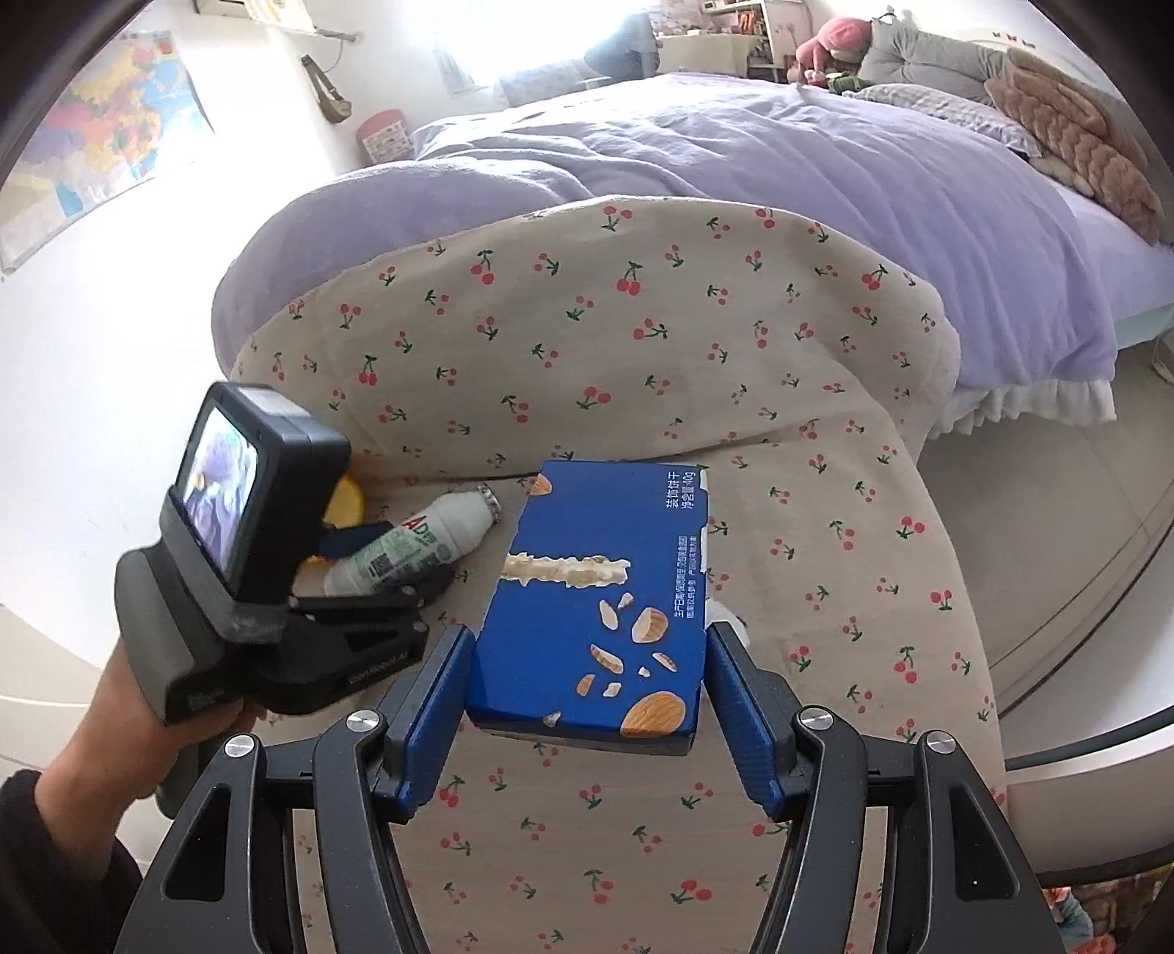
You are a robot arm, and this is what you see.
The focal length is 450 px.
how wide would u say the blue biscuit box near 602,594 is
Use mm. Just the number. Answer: 56
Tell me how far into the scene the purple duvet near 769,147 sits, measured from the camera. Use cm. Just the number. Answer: 23.2
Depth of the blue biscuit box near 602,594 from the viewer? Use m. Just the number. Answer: 0.117
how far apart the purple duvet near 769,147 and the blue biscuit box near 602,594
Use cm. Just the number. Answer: 34.0
